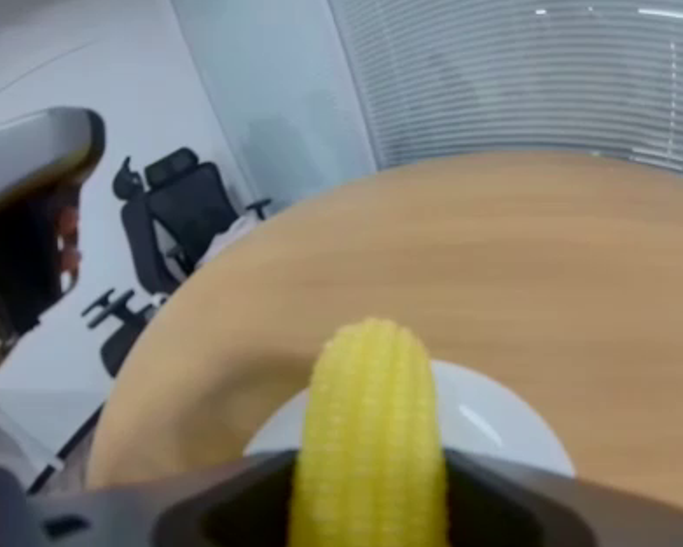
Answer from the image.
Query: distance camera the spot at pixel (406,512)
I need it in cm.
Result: The depth is 5.6 centimetres.
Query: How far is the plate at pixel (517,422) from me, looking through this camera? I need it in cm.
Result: 9.0 centimetres, roughly.
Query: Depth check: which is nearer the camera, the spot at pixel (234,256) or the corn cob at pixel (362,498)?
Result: the corn cob at pixel (362,498)
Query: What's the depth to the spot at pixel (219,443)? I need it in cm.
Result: Close to 13.2 centimetres.
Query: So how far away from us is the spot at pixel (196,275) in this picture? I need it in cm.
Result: Looks like 45.5 centimetres.
